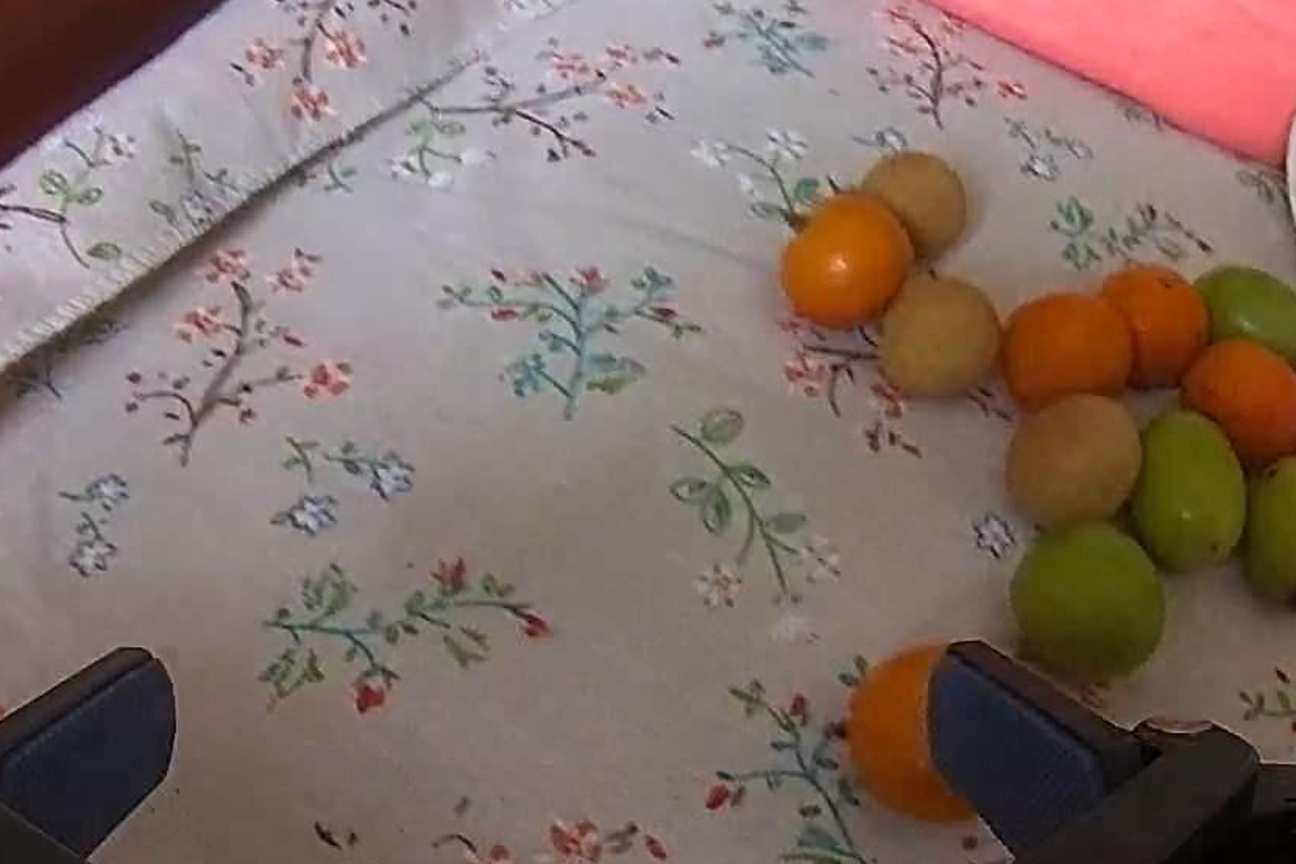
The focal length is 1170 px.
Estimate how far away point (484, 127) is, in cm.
31.4
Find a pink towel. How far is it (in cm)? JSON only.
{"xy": [1207, 33], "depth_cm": 33.1}
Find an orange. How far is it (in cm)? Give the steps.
Location: (852, 251)
Edges: (806, 319), (887, 206)
Size in pixels = sqrt((887 - 806)^2 + (319 - 206)^2) = 139 px
True size: about 3.2 cm
Depth = focal length * true size / size in pixels = 1170 * 3.2 / 139 = 26.9 cm
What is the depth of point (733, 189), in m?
0.298
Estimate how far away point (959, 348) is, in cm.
24.8
